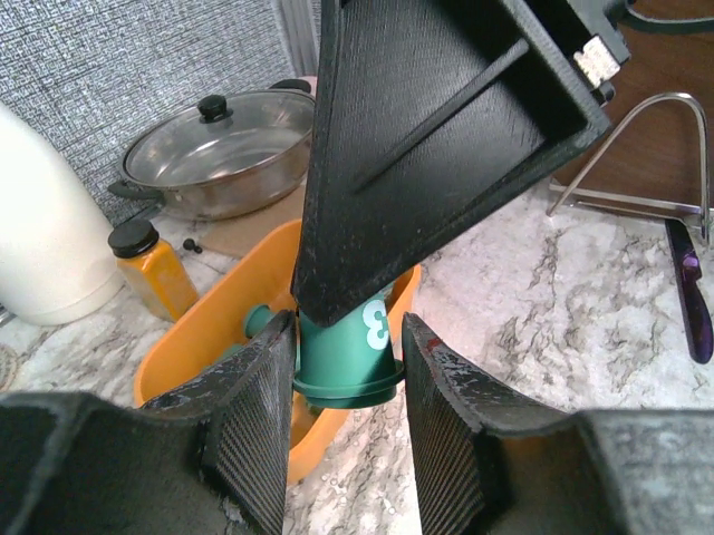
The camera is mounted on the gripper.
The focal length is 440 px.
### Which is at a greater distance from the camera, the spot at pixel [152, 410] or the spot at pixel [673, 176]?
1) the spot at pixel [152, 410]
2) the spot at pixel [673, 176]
2

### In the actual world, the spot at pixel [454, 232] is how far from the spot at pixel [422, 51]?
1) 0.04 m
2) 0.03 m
1

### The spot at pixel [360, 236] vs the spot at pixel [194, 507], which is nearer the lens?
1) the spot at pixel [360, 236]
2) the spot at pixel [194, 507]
2

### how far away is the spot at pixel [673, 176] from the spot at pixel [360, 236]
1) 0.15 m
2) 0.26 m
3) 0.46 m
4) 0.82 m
3

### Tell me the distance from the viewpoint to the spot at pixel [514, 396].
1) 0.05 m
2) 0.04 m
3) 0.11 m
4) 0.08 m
4

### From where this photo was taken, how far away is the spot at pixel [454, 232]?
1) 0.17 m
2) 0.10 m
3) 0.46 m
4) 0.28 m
2

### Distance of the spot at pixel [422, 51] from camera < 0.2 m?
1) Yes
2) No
1

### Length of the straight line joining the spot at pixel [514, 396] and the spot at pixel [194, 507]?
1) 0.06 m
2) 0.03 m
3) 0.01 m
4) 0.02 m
1

